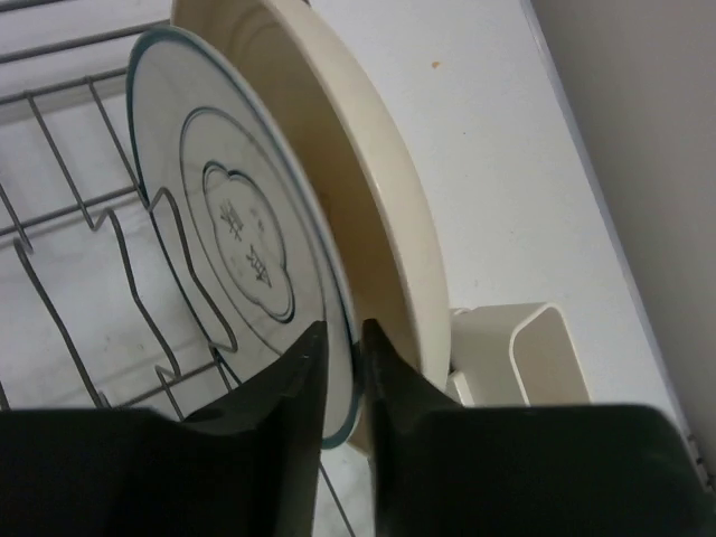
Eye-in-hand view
farther target (the point at (x=615, y=299), the cream round plate near (x=369, y=157)):
The point at (x=615, y=299).
measured depth of the point at (x=29, y=176):
9.5 inches.
the cream round plate near (x=369, y=157) distance from the point at (x=615, y=299):
14.7 inches.
the point at (x=578, y=145) or the point at (x=690, y=434) in front:
The point at (x=578, y=145).
greater camera distance (the point at (x=244, y=168), the point at (x=109, y=387)):
The point at (x=109, y=387).
distance from the point at (x=578, y=145) to the point at (x=690, y=434):
12.6 inches.
the point at (x=33, y=338) observed depth:
9.6 inches.
